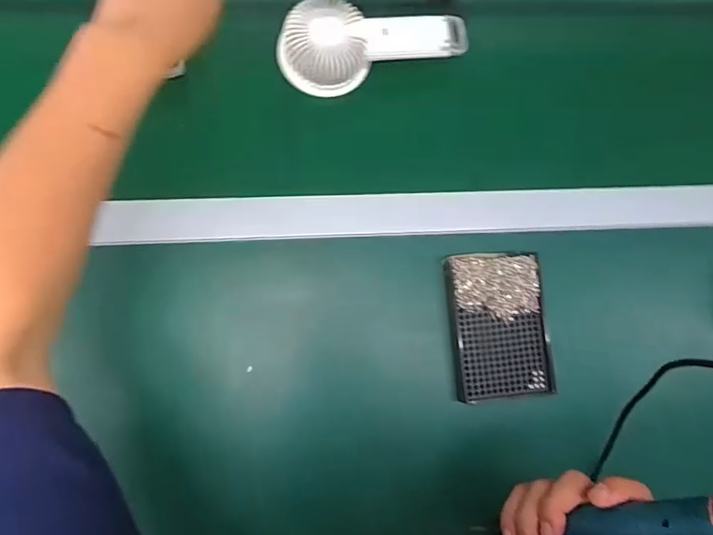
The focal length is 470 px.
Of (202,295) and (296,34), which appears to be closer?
(296,34)

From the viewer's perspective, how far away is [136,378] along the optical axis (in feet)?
1.66

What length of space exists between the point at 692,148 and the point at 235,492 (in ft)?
2.93

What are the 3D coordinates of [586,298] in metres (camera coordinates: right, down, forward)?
(0.327, 0.045, 0.668)

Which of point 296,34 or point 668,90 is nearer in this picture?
point 296,34

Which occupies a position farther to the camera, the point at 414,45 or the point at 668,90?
the point at 668,90

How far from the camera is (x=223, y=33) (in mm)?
492

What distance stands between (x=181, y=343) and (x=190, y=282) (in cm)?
7.0

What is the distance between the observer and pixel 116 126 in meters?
0.32

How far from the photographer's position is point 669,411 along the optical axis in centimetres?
54.8

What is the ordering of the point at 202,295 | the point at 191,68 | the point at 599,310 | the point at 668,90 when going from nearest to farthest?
the point at 191,68
the point at 202,295
the point at 599,310
the point at 668,90

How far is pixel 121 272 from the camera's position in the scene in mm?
499

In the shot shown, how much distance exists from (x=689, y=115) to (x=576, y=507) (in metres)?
0.76

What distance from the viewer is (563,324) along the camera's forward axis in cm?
71.5

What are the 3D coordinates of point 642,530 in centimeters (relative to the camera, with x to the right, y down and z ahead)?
(17.6, 16.2, 28.9)

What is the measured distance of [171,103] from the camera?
0.50 m

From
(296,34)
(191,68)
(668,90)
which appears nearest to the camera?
(296,34)

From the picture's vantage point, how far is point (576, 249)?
66.2 cm

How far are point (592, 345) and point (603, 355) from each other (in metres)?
0.02

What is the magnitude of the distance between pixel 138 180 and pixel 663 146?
89.1cm

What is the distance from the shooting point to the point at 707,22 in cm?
72.2

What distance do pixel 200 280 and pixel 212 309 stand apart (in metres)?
0.04

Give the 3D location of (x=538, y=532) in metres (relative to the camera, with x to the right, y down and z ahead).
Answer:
(0.129, 0.188, 0.332)
